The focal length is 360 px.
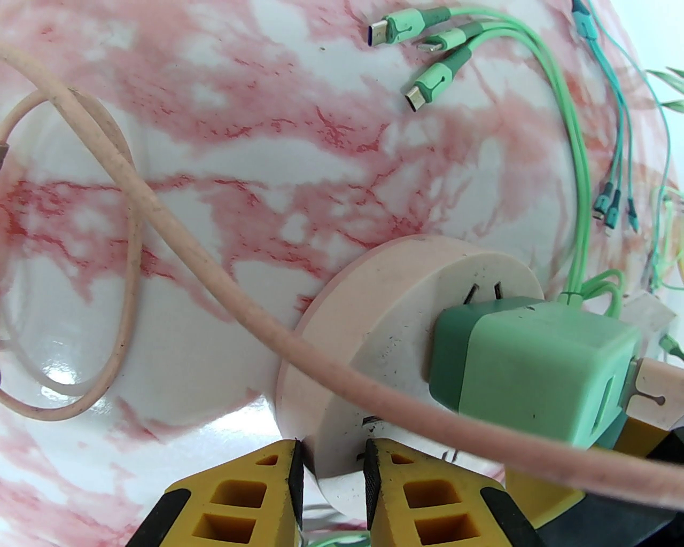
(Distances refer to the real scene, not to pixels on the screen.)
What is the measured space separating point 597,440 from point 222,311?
0.122m

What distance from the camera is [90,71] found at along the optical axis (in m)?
0.061

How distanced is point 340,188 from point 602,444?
11.8 centimetres

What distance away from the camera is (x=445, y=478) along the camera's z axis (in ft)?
0.218

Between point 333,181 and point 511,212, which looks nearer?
point 333,181

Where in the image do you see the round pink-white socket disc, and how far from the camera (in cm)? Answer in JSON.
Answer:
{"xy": [374, 320], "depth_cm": 7.6}

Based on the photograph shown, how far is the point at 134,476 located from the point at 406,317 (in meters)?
0.099

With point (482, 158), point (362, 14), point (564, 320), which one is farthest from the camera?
point (482, 158)

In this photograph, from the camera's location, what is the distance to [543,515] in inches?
2.95

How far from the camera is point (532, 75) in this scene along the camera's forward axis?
12.8cm

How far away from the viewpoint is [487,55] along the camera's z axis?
113 mm

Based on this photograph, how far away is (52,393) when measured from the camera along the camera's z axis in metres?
0.073

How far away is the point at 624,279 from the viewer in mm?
244

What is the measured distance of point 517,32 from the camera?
117mm

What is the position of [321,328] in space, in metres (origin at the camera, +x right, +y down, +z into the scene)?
(-0.003, 0.013, 0.088)

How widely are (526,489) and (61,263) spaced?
15.0cm

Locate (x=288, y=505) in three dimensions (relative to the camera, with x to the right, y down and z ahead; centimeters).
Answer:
(-0.9, 4.9, 6.4)

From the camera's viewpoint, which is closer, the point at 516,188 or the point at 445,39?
the point at 445,39
